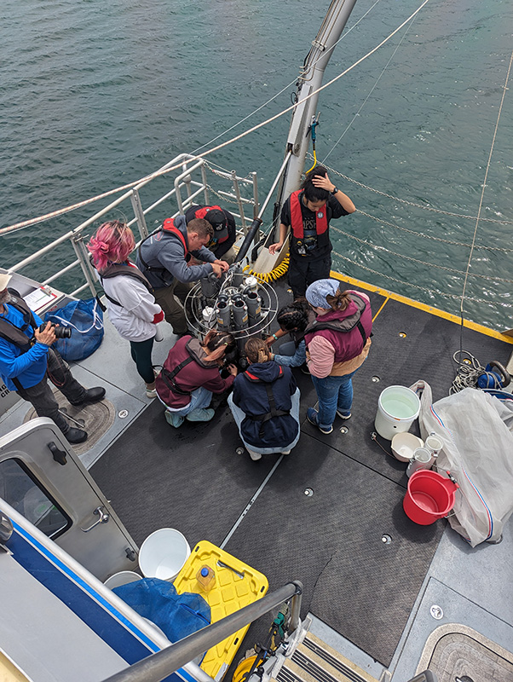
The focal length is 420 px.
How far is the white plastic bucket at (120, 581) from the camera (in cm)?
255.1
